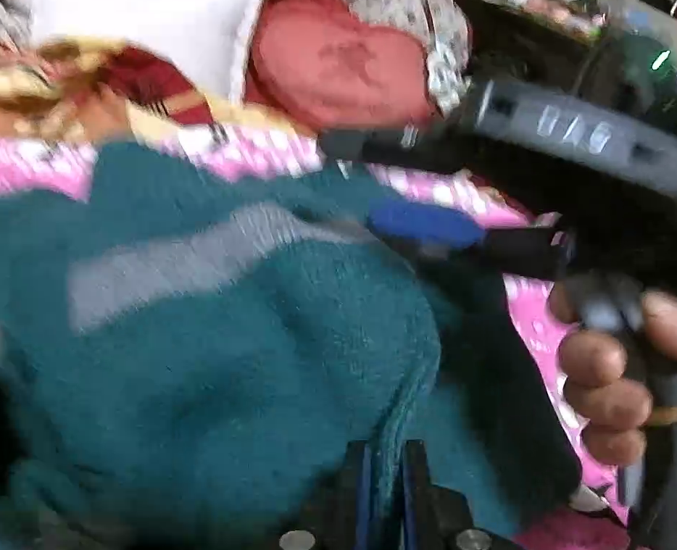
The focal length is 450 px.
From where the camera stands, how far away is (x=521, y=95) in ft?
0.368

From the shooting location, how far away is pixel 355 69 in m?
0.734

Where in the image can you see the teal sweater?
(219, 358)

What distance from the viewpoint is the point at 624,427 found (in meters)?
0.119

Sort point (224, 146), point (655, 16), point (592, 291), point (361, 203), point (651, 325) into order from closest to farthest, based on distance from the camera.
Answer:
point (651, 325) → point (592, 291) → point (361, 203) → point (224, 146) → point (655, 16)

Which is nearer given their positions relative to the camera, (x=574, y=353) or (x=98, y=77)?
(x=574, y=353)

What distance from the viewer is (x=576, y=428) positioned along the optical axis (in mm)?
266

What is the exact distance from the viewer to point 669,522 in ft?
0.341

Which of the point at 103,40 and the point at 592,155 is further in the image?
the point at 103,40

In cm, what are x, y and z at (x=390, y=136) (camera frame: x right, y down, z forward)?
(1.7, -5.0, 15.3)

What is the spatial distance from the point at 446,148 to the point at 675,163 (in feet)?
0.243

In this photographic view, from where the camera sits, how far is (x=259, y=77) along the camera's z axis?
2.365ft

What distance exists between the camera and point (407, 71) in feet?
2.512

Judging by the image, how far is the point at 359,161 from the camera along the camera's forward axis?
0.532 feet

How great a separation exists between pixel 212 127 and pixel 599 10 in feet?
4.700

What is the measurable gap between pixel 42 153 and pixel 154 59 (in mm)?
238

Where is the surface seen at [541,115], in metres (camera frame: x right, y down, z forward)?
(0.055, -0.047, 0.111)

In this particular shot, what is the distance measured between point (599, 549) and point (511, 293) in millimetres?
199
